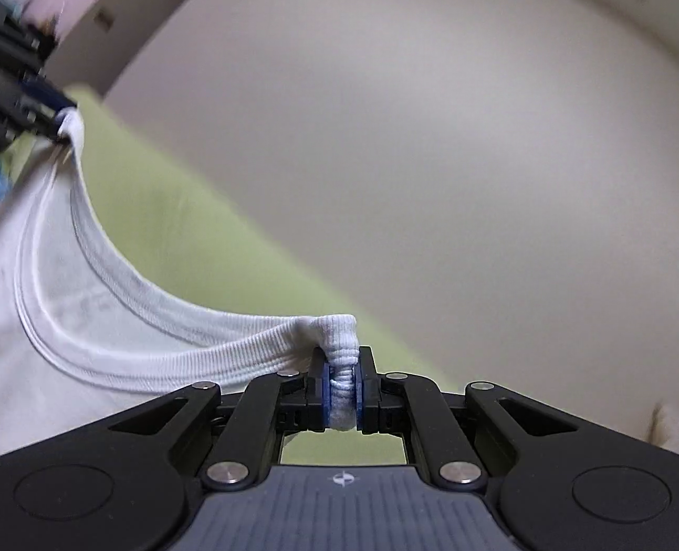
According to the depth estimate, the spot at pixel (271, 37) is 118.7 cm from the camera.
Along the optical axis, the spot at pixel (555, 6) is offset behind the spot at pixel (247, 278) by 21.4 cm.
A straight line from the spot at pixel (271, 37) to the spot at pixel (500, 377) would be 129.4 cm long.
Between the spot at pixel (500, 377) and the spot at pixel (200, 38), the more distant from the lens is the spot at pixel (200, 38).
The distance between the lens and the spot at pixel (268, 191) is 105.9 cm.
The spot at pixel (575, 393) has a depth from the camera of 78.9 cm.
